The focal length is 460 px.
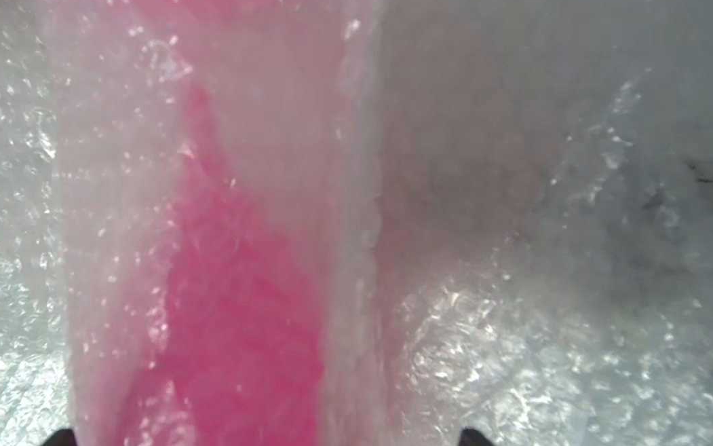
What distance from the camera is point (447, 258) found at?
0.547 ft

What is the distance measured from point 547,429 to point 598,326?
0.037m

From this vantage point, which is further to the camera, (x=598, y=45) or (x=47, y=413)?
(x=47, y=413)

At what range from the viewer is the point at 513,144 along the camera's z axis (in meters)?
0.158

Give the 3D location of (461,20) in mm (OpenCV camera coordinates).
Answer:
(32, -61, 154)

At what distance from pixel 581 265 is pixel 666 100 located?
0.165ft

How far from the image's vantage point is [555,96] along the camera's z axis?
6.08 inches

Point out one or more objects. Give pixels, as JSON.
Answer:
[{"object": "wrapped goblet", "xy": [233, 335]}]

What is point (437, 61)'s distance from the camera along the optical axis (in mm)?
157

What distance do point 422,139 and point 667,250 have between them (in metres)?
0.077

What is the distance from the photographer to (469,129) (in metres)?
0.159

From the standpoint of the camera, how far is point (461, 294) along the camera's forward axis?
16.8 cm

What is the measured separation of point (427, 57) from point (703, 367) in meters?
0.120

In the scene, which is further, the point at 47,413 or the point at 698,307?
the point at 47,413

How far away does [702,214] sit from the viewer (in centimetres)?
15.5

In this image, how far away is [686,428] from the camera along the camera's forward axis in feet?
0.540

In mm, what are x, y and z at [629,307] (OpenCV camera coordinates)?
(82, 24, 161)
